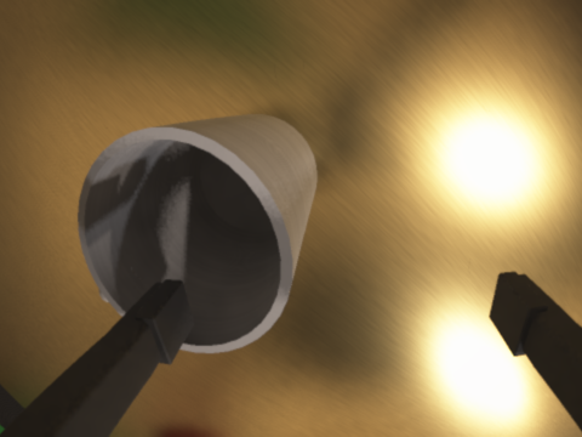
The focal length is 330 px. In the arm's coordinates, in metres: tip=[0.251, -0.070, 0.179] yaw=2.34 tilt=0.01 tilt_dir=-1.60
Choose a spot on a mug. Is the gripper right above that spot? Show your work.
Mug: pixel (201, 221)
Where the gripper would land: (339, 203)
Offset right in the picture ≈ -0.073 m
Offset up in the picture ≈ 0.000 m
Picture right, in the arm's axes = (cos(yaw), sin(yaw)) = (cos(2.34), sin(2.34)) = (-0.696, 0.718)
Picture up, in the arm's axes = (-sin(yaw), cos(yaw)) = (-0.718, -0.696)
Move = offset right * picture right + offset up * picture up = -0.073 * (-0.696, 0.718) + 0.000 * (-0.718, -0.696) = (0.051, -0.052) m
Target = tip + move = (0.251, -0.070) + (0.051, -0.052) = (0.302, -0.122) m
Length of the move = sqrt(0.051^2 + (-0.052)^2) = 0.073 m
Lined up (within 0.02 m)? 0.073 >= 0.02, so no
